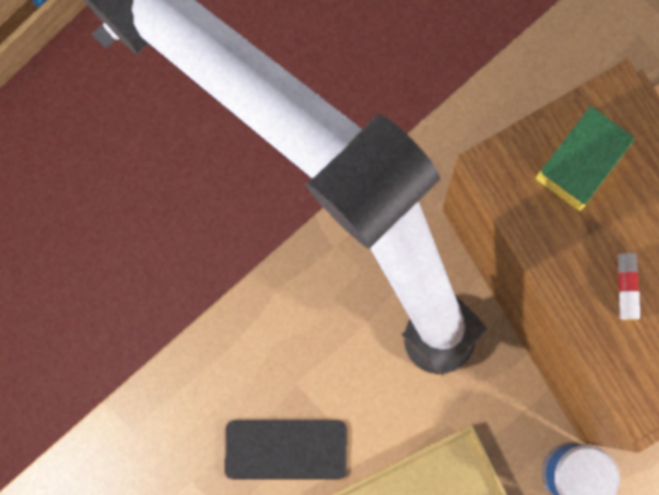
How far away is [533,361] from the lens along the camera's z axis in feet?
4.189

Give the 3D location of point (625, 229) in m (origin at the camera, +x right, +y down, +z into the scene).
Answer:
(0.300, -0.018, 1.032)

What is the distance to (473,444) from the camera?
49.77 inches

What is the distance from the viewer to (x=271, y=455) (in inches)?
49.99

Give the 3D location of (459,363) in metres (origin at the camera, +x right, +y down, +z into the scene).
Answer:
(0.159, 0.142, 1.249)

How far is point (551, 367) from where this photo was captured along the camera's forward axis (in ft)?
3.870

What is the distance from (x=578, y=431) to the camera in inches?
48.69

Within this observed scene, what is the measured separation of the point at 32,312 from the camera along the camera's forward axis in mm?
2113

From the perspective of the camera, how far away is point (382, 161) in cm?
72.5

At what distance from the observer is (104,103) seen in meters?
2.175

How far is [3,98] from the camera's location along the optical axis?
2.187 m

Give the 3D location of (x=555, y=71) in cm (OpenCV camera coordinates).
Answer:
(29.6, -23.0, 133.6)
